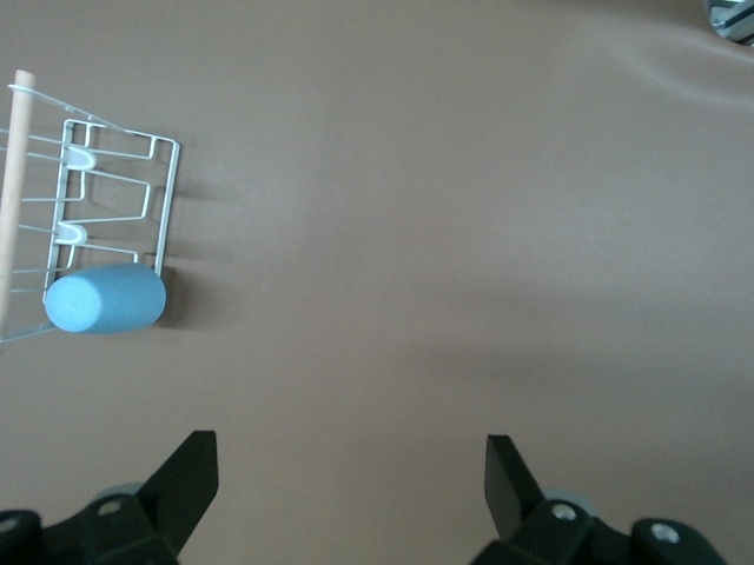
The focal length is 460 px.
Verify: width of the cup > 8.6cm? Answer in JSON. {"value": false}
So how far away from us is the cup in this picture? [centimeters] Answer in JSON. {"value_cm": 42.5}
